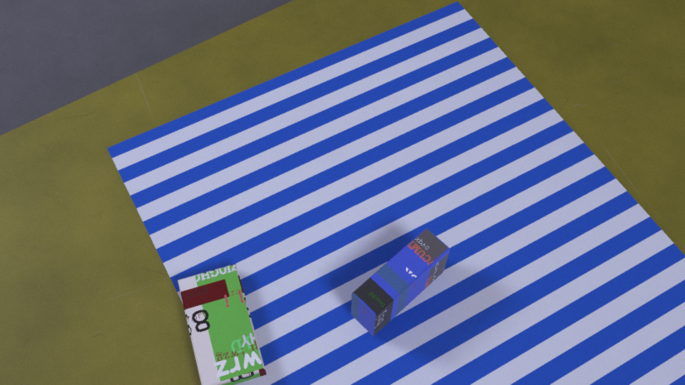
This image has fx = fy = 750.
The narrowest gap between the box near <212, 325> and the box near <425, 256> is 5.2 cm.
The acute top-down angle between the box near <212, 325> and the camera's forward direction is 18 degrees.
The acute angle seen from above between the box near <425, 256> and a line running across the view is 43 degrees.
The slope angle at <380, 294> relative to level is 0 degrees.
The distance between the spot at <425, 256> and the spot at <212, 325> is 11.8 cm.
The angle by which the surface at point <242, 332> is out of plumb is 90 degrees.
